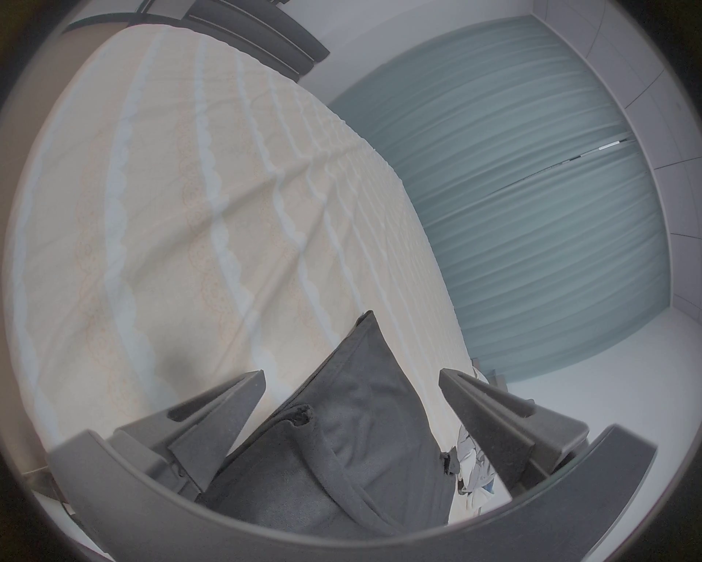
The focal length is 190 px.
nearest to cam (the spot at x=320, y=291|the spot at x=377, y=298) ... The spot at x=320, y=291.
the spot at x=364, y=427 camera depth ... 0.171 m.
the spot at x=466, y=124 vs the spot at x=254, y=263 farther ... The spot at x=466, y=124.
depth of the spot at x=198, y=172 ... 0.117 m.
